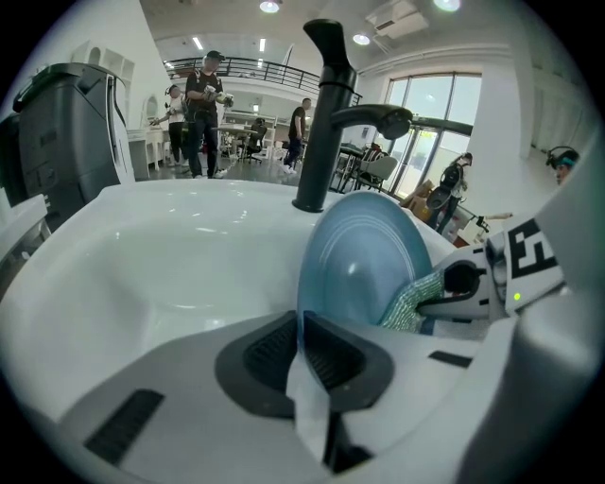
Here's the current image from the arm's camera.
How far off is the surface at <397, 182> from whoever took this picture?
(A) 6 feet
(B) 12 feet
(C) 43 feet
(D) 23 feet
(B) 12 feet
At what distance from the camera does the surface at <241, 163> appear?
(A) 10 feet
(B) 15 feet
(A) 10 feet
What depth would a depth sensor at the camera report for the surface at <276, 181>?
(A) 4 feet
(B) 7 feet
(B) 7 feet
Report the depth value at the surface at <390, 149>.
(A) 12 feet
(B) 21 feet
(A) 12 feet
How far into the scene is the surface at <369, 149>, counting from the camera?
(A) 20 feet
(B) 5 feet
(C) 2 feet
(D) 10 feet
(B) 5 feet
